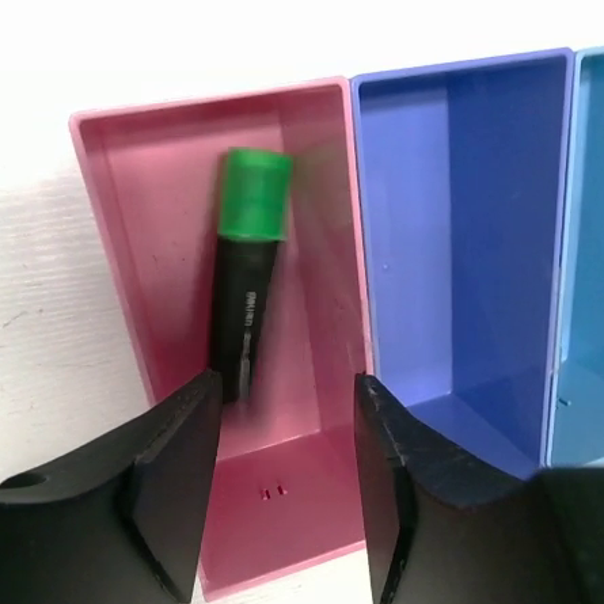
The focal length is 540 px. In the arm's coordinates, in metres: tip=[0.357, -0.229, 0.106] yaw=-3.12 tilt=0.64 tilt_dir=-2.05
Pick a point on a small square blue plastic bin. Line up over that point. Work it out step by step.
Small square blue plastic bin: at (464, 140)
Where the gripper would land: (235, 314)
Gap right in the image ≈ 0.100 m
Gap up in the image ≈ 0.065 m
Image right, in the arm's axes = (cos(yaw), sin(yaw)) = (cos(-3.12), sin(-3.12)) = (-1.000, -0.022)
Image up, in the arm's axes = (-sin(yaw), cos(yaw)) = (0.022, -1.000)
Move = gap right × image right + gap up × image up = 0.100 × (-1.000, -0.022) + 0.065 × (0.022, -1.000) = (-0.099, -0.067) m
New position = tip + move = (0.357, -0.229) + (-0.099, -0.067) = (0.258, -0.296) m
Length of the move = √((-0.099)² + (-0.067)²) = 0.120 m
Lined up before moving (within 0.02 m)? 0.120 ≥ 0.02, so no
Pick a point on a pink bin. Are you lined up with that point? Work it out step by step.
Pink bin: at (282, 516)
Where the gripper would land: (235, 314)
Gap right in the image ≈ 0.011 m
Gap up in the image ≈ -0.081 m
Image right, in the arm's axes = (cos(yaw), sin(yaw)) = (cos(-3.12), sin(-3.12)) = (-1.000, -0.022)
Image up, in the arm's axes = (-sin(yaw), cos(yaw)) = (0.022, -1.000)
Move = gap right × image right + gap up × image up = 0.011 × (-1.000, -0.022) + (-0.081) × (0.022, -1.000) = (-0.013, 0.081) m
New position = tip + move = (0.357, -0.229) + (-0.013, 0.081) = (0.344, -0.148) m
Length of the move = √((-0.013)² + 0.081²) = 0.082 m
Lined up (within 0.02 m)? 0.082 ≥ 0.02, so no
